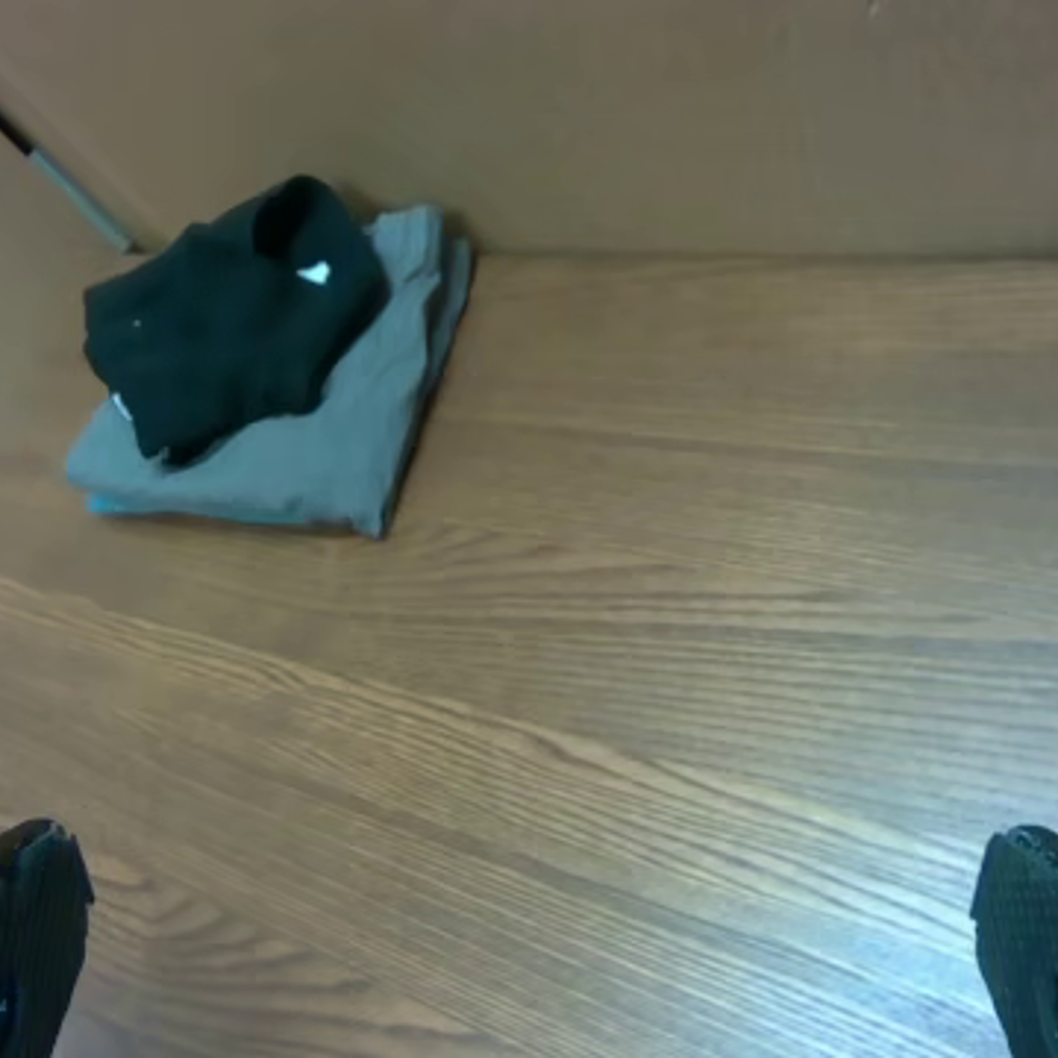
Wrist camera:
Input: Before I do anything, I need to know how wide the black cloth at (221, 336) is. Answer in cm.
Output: 21.8 cm
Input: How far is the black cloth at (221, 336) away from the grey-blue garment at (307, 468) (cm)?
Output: 11.9 cm
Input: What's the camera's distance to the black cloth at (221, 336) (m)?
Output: 0.694 m
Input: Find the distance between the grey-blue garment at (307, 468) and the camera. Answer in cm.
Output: 67.7 cm
